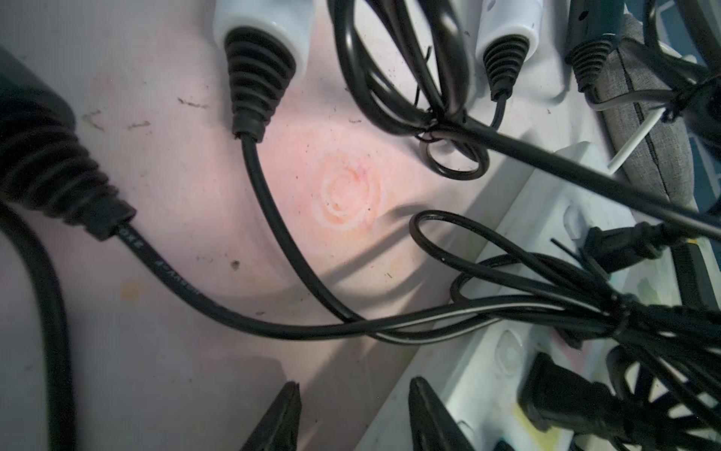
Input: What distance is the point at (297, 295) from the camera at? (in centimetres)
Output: 10.0
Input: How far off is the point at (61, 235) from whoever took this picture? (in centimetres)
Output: 7.3
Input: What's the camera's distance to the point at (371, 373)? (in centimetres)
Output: 11.0
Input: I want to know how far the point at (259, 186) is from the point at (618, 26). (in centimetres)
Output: 25.1
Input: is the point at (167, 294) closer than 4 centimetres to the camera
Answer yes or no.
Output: No
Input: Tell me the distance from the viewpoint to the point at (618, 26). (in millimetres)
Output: 167
